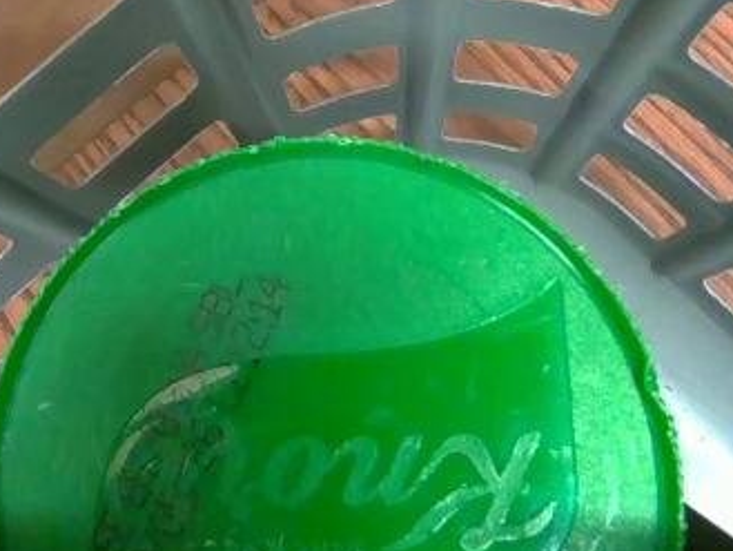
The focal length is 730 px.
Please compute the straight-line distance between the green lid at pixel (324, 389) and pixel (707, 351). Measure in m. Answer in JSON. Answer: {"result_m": 0.102}
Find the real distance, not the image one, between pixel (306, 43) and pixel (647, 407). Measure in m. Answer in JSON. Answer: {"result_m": 0.060}
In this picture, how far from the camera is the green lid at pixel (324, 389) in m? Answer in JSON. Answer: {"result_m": 0.066}
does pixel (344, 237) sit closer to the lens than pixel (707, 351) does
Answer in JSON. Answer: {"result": true}
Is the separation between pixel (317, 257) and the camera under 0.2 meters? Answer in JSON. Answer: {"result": true}
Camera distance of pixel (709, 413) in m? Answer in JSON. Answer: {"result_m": 0.143}
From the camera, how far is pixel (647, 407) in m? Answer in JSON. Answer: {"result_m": 0.067}
